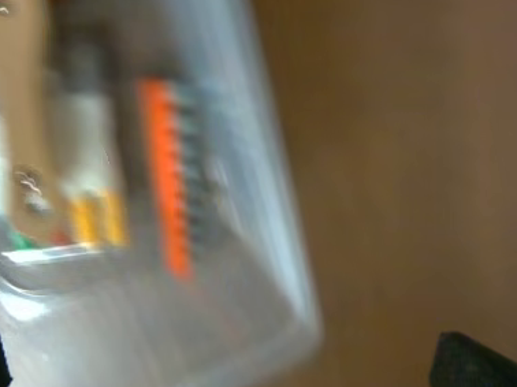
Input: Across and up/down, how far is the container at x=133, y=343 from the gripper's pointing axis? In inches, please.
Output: left 2.4in, down 6.6in
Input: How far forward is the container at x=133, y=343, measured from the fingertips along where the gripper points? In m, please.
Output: about 0.177m
